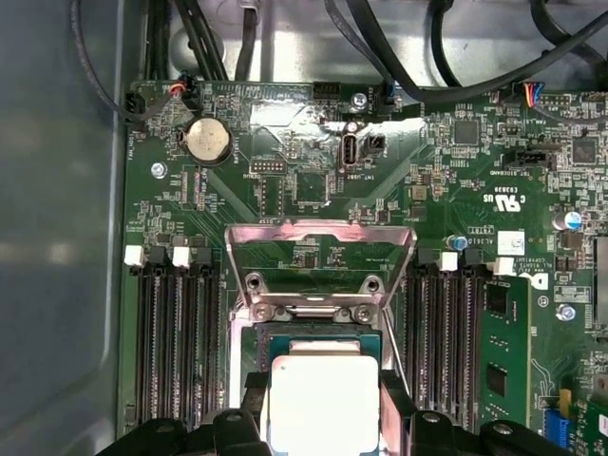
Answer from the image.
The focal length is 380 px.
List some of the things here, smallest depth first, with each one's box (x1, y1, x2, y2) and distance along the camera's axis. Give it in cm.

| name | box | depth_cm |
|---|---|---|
| black cable | [325, 0, 393, 86] | 12.6 |
| black cable | [347, 0, 608, 104] | 12.8 |
| green motherboard | [119, 82, 608, 442] | 16.1 |
| blue connector | [544, 409, 570, 449] | 16.9 |
| metal CPU socket bracket | [225, 219, 416, 324] | 17.1 |
| black RAM slot | [135, 268, 154, 426] | 17.4 |
| black RAM slot | [180, 273, 200, 429] | 17.4 |
| black RAM slot | [155, 271, 176, 418] | 17.4 |
| black RAM slot | [426, 274, 441, 409] | 17.5 |
| black RAM slot | [198, 270, 219, 419] | 17.5 |
| black RAM slot | [403, 271, 418, 394] | 17.5 |
| black cable | [428, 0, 462, 87] | 18.5 |
| black cable | [185, 0, 229, 81] | 18.9 |
| black cable | [175, 0, 215, 81] | 19.0 |
| black cable | [143, 0, 158, 80] | 19.4 |
| black cable | [235, 9, 257, 81] | 19.5 |
| black cable | [154, 0, 170, 81] | 19.5 |

